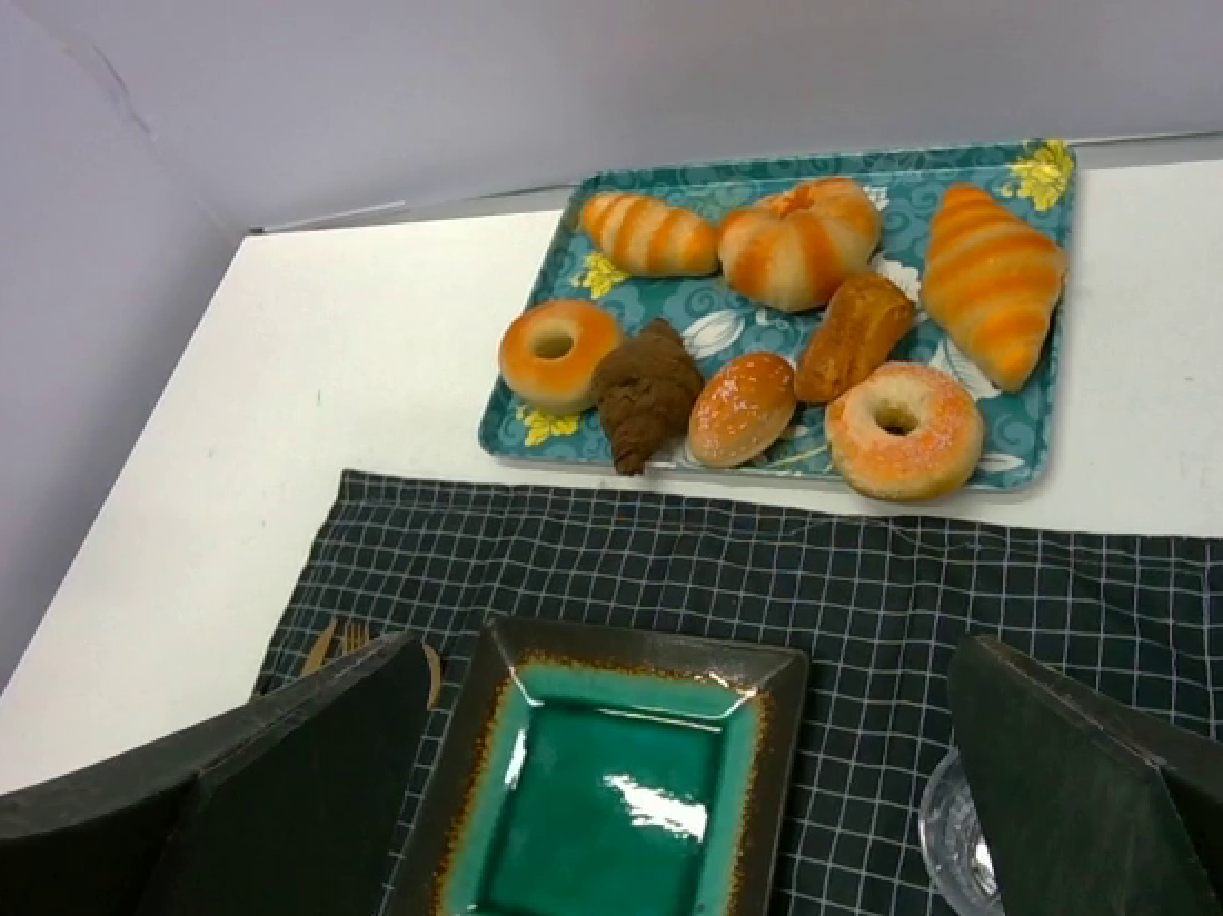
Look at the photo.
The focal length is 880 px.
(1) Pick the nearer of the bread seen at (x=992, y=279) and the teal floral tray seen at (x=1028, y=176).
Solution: When the bread seen at (x=992, y=279) and the teal floral tray seen at (x=1028, y=176) are compared by distance to the camera, the closer is the bread.
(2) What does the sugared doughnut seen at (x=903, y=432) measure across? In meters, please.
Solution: The estimated width of the sugared doughnut seen at (x=903, y=432) is 0.082 meters.
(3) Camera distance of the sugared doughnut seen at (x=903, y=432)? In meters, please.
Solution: The camera sees the sugared doughnut seen at (x=903, y=432) at a depth of 0.501 meters.
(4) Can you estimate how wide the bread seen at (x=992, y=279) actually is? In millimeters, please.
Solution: For the bread seen at (x=992, y=279), the width is 90 millimeters.
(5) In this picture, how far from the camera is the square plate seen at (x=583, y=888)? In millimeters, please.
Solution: Seen from the camera, the square plate seen at (x=583, y=888) lies at a depth of 458 millimeters.
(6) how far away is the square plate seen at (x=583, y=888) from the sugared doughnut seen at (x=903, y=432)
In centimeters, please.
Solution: The distance of the sugared doughnut seen at (x=903, y=432) from the square plate seen at (x=583, y=888) is about 30.5 centimeters.
